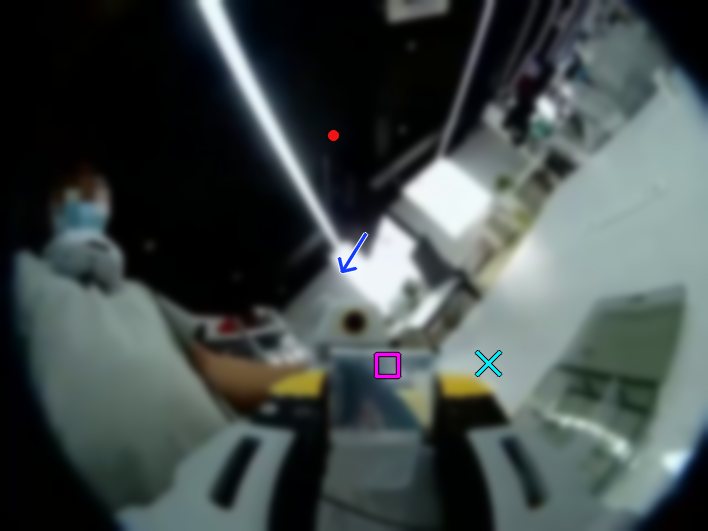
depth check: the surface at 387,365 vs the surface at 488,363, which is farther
surface at 488,363

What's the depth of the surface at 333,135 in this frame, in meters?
2.52

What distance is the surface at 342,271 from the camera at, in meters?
4.64

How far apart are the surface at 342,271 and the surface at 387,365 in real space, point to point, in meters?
4.58

